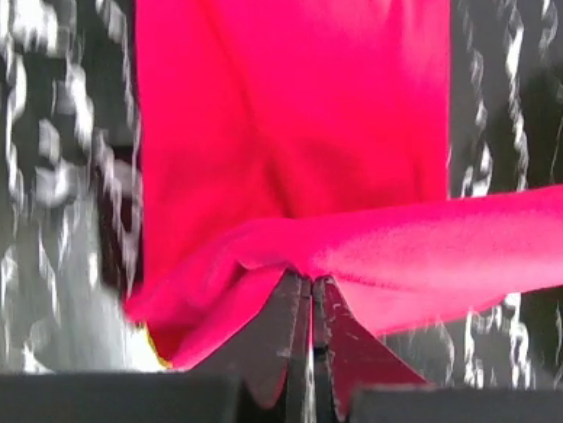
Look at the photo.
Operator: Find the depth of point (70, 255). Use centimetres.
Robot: Approximately 29.4 centimetres.
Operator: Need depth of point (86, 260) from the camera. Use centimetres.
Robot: Approximately 29.8 centimetres.
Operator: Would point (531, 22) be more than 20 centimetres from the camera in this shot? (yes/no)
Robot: Yes.
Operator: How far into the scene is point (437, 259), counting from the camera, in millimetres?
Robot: Approximately 193 millimetres.
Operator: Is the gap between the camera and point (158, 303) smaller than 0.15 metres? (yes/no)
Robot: No.
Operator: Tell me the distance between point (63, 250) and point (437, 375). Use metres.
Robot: Approximately 0.275 metres.
